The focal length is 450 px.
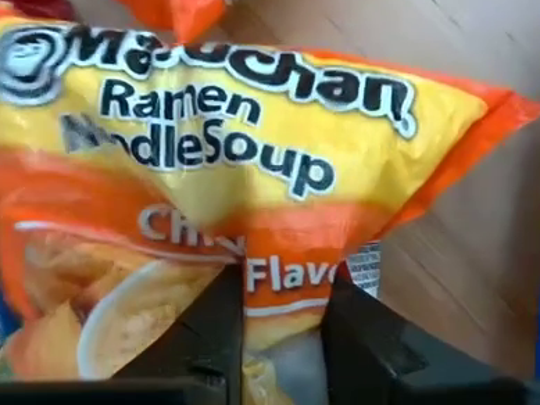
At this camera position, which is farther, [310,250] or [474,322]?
[474,322]

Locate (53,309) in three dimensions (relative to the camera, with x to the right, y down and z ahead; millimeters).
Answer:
(-55, 27, 111)

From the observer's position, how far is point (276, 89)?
0.283ft

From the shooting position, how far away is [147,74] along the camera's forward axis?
92 mm

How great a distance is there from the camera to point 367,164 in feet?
0.282

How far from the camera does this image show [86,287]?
0.349 feet

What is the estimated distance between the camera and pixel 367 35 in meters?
0.128

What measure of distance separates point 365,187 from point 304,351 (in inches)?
1.33

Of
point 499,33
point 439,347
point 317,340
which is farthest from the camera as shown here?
point 499,33

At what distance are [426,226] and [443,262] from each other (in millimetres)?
11

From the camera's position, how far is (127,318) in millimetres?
102

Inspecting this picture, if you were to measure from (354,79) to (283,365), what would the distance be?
0.184 ft

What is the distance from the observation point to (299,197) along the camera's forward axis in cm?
8.5

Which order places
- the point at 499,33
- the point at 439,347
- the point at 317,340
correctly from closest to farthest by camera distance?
the point at 439,347 → the point at 317,340 → the point at 499,33

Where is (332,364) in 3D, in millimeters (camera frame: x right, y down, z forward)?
(12, 31, 86)

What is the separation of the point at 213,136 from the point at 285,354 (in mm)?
44

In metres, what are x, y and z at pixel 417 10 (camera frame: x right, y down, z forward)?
(0.039, -0.051, 0.125)

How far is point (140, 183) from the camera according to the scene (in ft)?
0.319

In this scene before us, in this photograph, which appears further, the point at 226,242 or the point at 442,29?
the point at 442,29

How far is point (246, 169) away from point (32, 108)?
0.050 m

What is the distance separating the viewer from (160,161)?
0.298ft

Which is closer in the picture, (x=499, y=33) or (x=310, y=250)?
(x=310, y=250)

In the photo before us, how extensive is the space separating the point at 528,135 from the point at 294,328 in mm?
80
